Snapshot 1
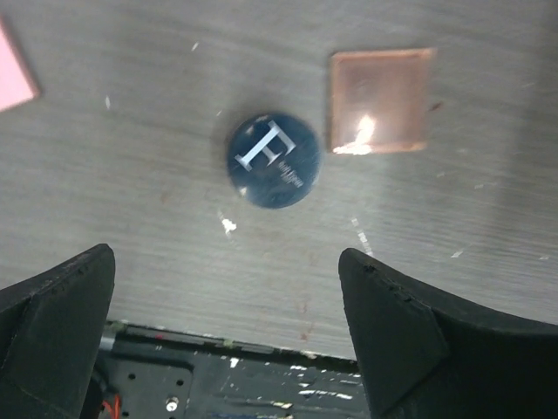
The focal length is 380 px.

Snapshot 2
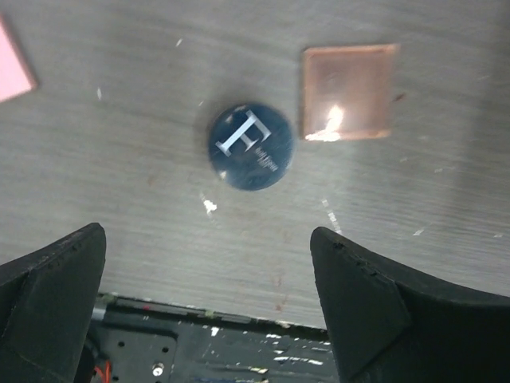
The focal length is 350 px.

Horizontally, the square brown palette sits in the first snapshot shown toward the right.
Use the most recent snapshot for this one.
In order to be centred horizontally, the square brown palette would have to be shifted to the left.
